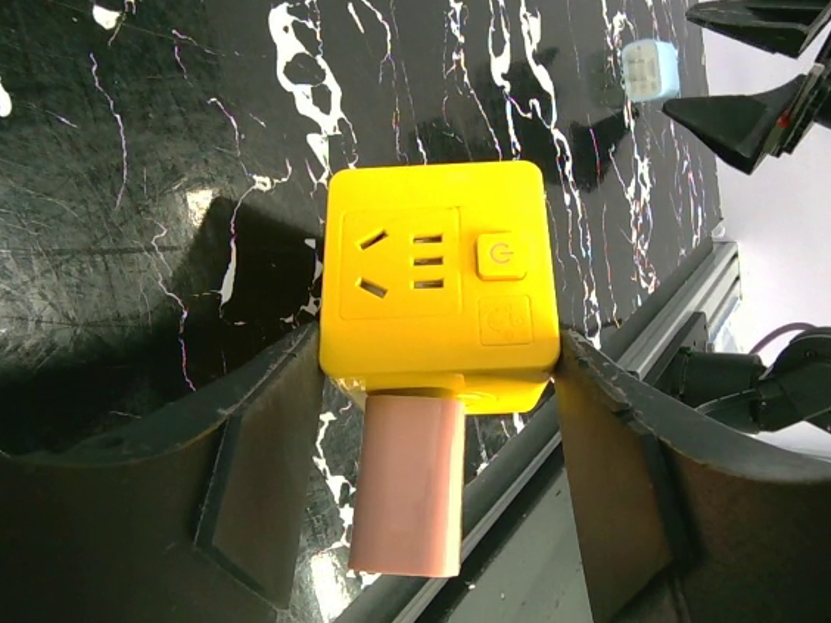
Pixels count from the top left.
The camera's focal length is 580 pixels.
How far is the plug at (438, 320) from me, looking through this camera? Around 138 millimetres
